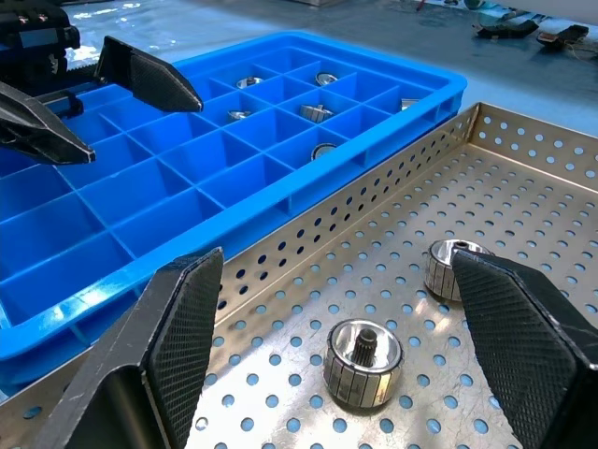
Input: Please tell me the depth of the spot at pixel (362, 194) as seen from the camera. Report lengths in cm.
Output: 25.3 cm
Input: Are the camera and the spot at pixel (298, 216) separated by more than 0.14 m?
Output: Yes
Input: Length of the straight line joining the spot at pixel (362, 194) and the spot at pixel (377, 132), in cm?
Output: 4.4 cm
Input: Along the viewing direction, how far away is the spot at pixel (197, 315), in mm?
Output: 80 mm
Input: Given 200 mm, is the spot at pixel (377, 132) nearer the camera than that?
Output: No
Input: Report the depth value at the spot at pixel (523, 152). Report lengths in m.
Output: 0.313 m
